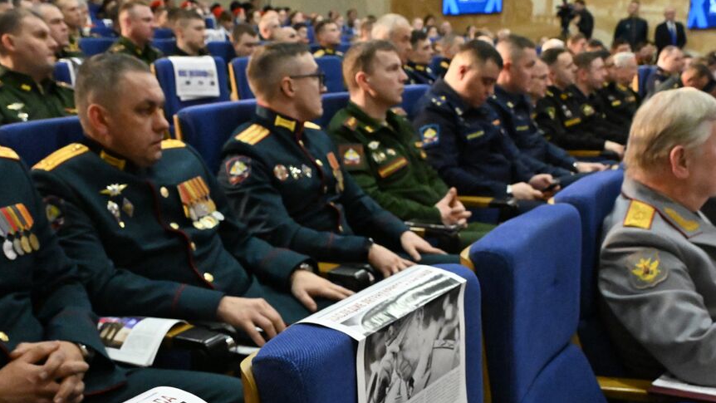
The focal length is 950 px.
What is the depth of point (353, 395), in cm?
98.3
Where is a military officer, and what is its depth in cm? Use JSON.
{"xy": [162, 218], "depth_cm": 206.7}
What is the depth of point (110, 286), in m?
1.931
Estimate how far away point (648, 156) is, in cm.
175.6
